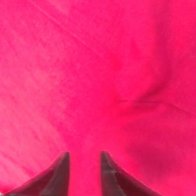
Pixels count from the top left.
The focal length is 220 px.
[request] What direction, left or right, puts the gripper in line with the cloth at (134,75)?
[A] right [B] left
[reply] [A]
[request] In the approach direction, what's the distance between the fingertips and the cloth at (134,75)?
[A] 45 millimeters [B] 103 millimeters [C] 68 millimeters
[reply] [C]
